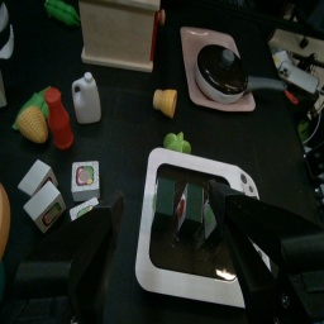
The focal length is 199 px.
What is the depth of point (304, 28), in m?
0.641
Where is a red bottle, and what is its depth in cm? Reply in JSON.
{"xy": [53, 114], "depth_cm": 26.3}
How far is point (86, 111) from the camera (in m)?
0.316
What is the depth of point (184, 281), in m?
0.222
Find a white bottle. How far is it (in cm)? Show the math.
Position in the image: (86, 96)
Endpoints: (74, 100), (99, 96)
Size in the image = √((99 − 74)² + (100 − 96)²) = 25 px
Real size ≈ 3.7 cm
Depth = focal length × real size ÷ size in the image = 199 × 3.7 ÷ 25 = 29.5 cm
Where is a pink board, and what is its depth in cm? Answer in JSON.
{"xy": [191, 42], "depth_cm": 49.6}
